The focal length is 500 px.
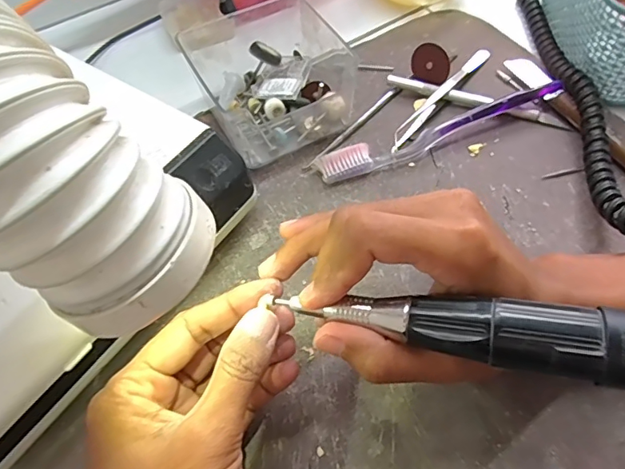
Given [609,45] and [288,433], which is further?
[609,45]

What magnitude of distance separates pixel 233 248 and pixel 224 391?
0.128 m

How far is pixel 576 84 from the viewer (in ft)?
1.113

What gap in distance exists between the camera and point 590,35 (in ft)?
1.083

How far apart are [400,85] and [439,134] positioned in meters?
0.058

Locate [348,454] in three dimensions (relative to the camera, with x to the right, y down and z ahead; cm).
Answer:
(1.8, 10.7, 24.9)

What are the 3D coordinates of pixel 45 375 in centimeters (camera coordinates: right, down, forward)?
(-11.8, 6.2, 23.6)

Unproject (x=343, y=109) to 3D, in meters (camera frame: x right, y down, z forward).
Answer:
(0.022, -0.089, 0.349)

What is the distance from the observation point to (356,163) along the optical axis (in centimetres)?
33.2

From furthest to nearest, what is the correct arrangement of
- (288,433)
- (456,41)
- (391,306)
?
(456,41), (288,433), (391,306)

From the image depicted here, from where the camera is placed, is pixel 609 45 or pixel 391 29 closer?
pixel 609 45

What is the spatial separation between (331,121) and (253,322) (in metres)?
0.186

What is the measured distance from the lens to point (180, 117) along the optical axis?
0.947ft

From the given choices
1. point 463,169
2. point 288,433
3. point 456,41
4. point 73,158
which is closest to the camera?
point 73,158

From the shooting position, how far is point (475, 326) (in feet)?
0.610

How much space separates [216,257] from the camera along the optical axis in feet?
1.033

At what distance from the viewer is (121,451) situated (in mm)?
195

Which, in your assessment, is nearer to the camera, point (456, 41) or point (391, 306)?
point (391, 306)

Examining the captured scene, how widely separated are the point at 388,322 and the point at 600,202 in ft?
0.545

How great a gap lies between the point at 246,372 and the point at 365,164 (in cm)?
17.3

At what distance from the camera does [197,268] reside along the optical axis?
180 millimetres

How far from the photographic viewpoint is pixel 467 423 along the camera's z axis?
25.1 cm

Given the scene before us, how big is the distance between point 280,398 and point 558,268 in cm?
15.8
